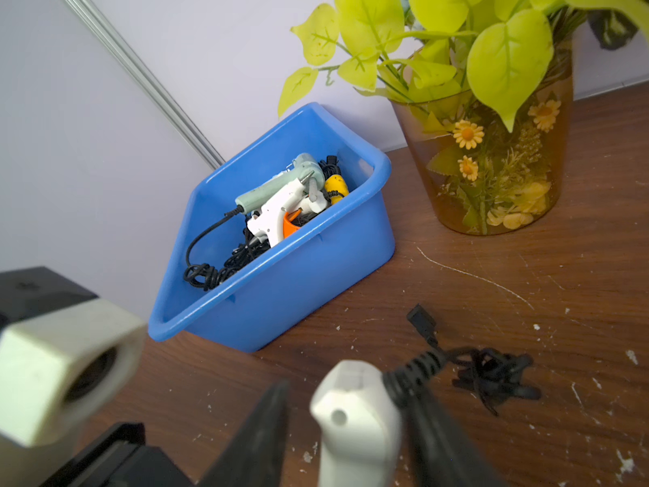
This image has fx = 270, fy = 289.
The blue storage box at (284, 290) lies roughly 23.6 centimeters from the fingertips.
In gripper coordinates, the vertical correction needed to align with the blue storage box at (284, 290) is 10.1 centimeters down.
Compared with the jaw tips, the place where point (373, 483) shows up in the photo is lower.
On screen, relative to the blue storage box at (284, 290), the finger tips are lower.
